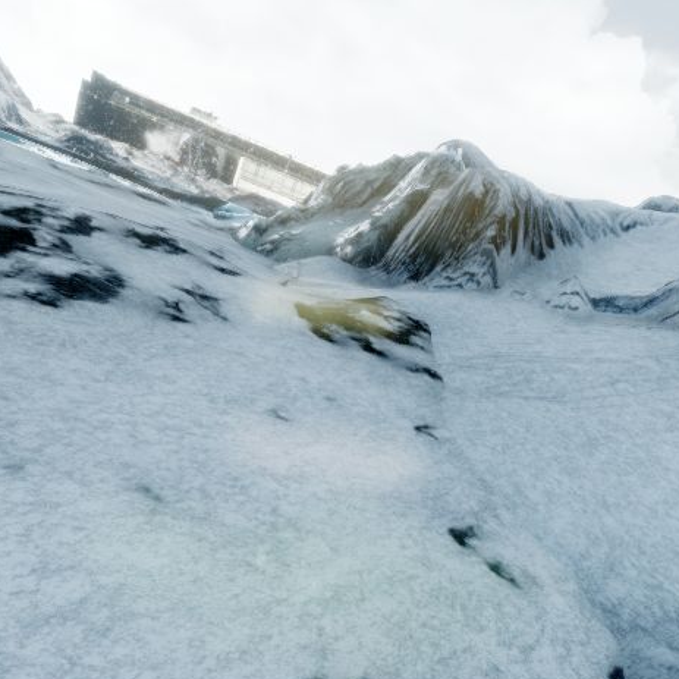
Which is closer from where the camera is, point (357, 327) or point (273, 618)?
point (273, 618)

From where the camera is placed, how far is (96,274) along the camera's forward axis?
3614mm

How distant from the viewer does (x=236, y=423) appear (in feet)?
8.65

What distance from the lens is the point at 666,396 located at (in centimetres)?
444

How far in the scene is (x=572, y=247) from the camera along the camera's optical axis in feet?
32.3

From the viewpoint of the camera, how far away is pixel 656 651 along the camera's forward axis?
178cm

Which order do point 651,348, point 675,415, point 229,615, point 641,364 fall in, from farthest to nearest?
point 651,348 → point 641,364 → point 675,415 → point 229,615

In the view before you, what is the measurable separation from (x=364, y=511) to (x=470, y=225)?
754cm

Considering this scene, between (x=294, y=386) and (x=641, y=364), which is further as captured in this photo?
(x=641, y=364)

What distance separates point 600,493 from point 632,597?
878 mm

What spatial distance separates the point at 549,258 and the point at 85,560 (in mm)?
9303

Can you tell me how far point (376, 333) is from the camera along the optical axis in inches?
205

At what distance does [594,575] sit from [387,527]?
1.05m

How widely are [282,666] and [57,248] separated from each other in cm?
374

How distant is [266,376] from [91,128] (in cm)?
4645

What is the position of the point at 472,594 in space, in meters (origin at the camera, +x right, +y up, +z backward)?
(0.55, -1.05, -1.88)

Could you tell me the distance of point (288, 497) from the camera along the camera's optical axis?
2119 mm

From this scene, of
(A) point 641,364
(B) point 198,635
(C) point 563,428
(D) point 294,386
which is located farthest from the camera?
(A) point 641,364

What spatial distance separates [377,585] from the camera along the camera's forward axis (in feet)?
5.72

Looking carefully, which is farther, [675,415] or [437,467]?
[675,415]

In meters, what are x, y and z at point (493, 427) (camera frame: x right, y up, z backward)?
(1.21, -0.70, -3.71)

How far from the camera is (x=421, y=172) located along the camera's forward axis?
1192 cm

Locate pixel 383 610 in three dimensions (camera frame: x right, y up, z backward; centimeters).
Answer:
(16, -97, -163)
